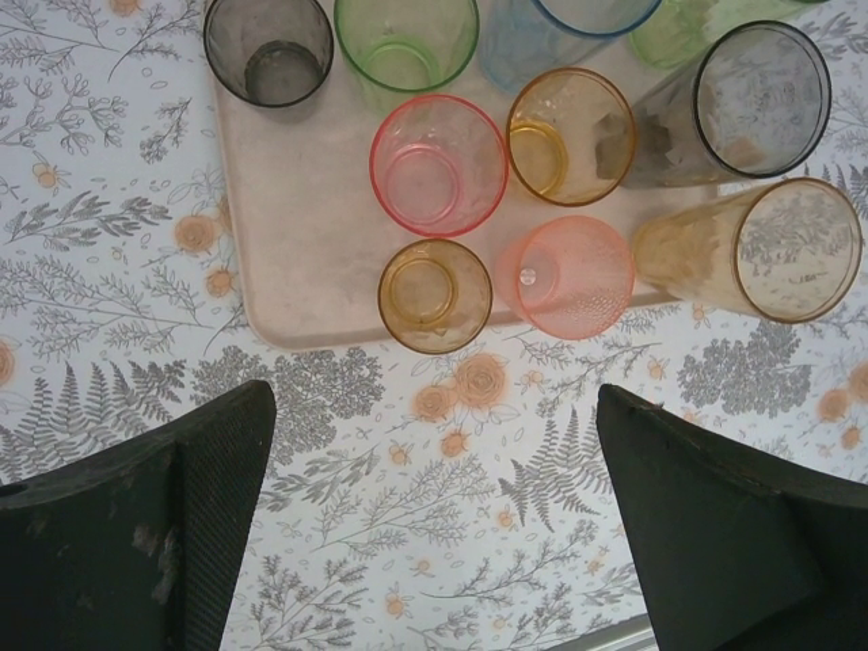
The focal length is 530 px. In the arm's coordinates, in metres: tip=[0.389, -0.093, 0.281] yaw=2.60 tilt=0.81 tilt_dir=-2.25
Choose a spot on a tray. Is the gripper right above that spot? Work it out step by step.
Tray: at (318, 240)
Going straight down, the gripper lands at: (393, 334)
Gap right in the picture ≈ -0.052 m
Gap up in the picture ≈ 0.065 m
Picture right, in the arm's axes = (cos(yaw), sin(yaw)) = (cos(2.60), sin(2.60)) = (-0.857, 0.516)
Picture up, in the arm's axes = (-sin(yaw), cos(yaw)) = (-0.516, -0.857)
Move = gap right × picture right + gap up × picture up = -0.052 × (-0.857, 0.516) + 0.065 × (-0.516, -0.857) = (0.011, -0.083) m
Target = tip + move = (0.389, -0.093) + (0.011, -0.083) = (0.400, -0.176) m
Length of the move = √(0.011² + (-0.083)²) = 0.084 m
Lined up (within 0.02 m)? 0.084 ≥ 0.02, so no
